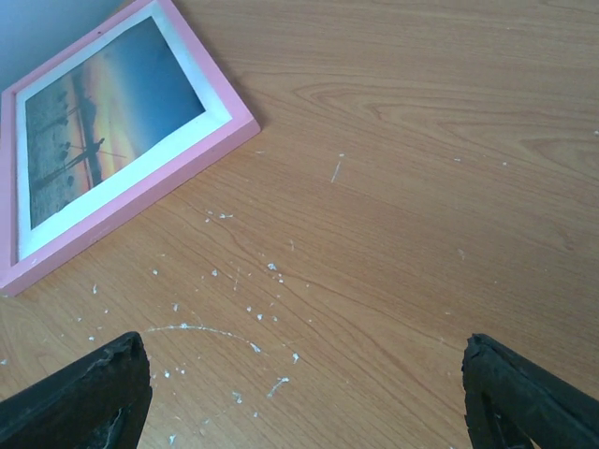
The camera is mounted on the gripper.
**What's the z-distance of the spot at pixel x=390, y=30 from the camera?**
41.0 centimeters.

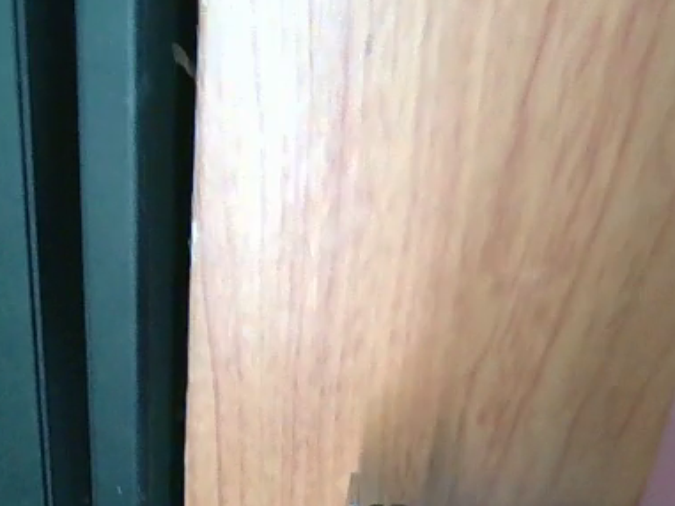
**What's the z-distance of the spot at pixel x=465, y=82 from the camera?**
8.8 centimeters.

